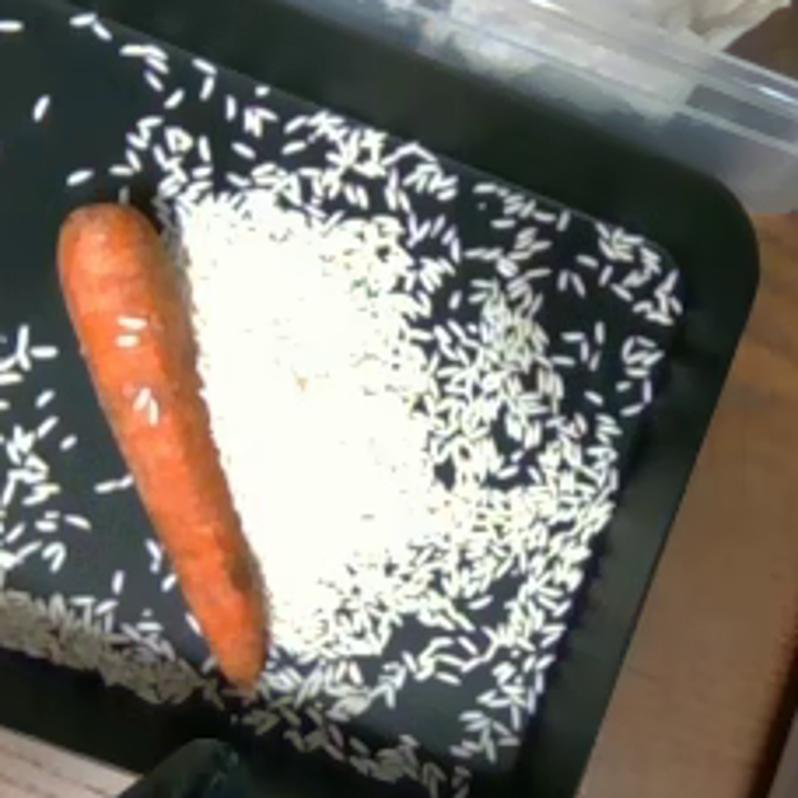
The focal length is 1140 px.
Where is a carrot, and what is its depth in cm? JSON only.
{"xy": [120, 295], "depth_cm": 28.4}
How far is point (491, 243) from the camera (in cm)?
32.4
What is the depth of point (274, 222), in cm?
31.7
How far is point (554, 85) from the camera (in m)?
0.283
